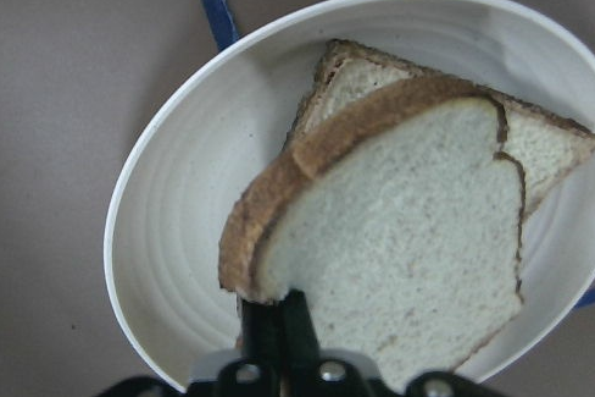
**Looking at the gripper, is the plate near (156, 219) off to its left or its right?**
left

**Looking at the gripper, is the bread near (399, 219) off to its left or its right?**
right

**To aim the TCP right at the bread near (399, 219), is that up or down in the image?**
up

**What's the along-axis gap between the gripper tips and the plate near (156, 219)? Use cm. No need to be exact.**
6

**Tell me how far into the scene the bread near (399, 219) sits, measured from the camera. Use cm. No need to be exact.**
17

